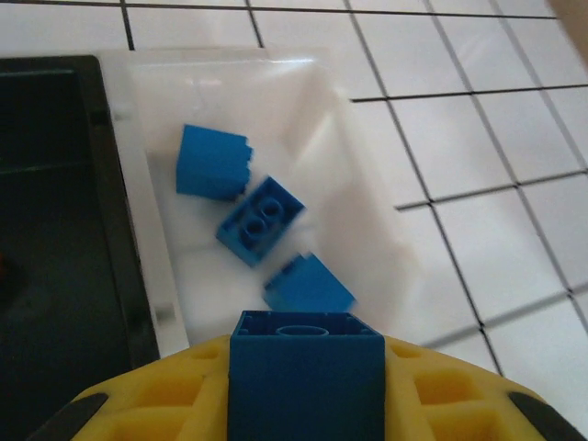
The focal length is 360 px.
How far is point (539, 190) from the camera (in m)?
0.331
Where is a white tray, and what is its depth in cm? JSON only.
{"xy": [274, 96], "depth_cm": 21.7}
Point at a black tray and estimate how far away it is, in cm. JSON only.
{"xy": [76, 326], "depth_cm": 19.1}
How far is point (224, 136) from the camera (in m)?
0.219
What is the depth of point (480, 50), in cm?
38.0
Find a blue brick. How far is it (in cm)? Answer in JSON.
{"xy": [307, 372], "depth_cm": 5.3}
